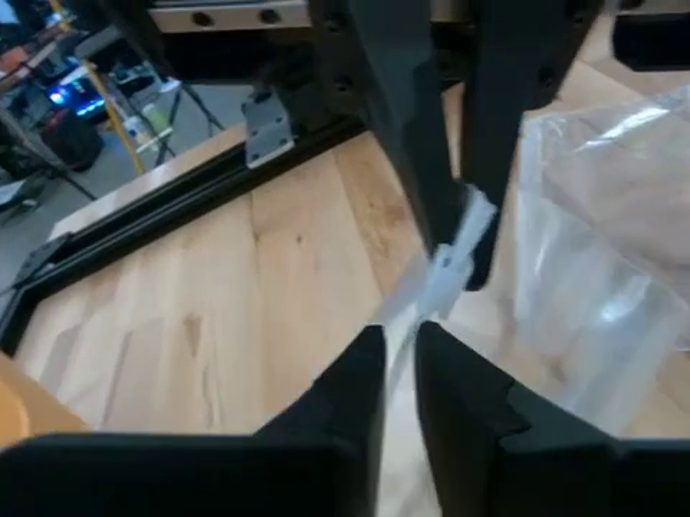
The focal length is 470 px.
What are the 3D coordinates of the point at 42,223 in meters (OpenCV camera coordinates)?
(-2.042, -0.237, 3.191)

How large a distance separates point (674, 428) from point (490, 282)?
11.4 centimetres

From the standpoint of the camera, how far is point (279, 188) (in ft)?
1.46

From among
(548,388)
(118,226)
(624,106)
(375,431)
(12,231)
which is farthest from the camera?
(12,231)

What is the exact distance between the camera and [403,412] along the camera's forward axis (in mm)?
239

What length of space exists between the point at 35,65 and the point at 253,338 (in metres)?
4.24

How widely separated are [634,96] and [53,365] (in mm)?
510

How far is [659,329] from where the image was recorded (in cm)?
20.8

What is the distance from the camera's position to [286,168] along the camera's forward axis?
1.504 feet

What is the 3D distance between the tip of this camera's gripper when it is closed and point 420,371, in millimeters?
17

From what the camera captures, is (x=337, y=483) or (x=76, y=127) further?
(x=76, y=127)

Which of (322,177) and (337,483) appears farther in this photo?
(322,177)

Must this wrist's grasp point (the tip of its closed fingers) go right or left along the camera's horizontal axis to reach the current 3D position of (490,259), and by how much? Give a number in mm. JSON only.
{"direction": "right", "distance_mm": 25}

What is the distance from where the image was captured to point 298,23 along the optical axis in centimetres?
13.8

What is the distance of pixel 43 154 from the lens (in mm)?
3502

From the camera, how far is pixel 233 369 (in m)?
0.31

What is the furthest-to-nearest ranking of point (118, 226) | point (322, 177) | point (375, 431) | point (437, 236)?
point (118, 226), point (322, 177), point (437, 236), point (375, 431)

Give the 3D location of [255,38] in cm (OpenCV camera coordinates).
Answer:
(-2.9, -7.2, 15.3)

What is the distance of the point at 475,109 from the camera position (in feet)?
0.40

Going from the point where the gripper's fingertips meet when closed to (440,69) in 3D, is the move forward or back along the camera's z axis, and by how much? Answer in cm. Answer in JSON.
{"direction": "forward", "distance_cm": 4.5}

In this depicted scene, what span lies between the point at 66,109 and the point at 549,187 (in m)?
4.02

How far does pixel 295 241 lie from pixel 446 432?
0.31 metres

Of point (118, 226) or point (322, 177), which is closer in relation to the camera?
point (322, 177)

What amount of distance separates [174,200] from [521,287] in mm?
375

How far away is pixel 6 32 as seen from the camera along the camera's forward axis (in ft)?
11.92

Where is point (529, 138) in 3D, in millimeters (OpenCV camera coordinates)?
(136, -88, 338)

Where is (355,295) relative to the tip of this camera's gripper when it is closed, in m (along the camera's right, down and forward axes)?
(-0.006, 0.004, 0.199)
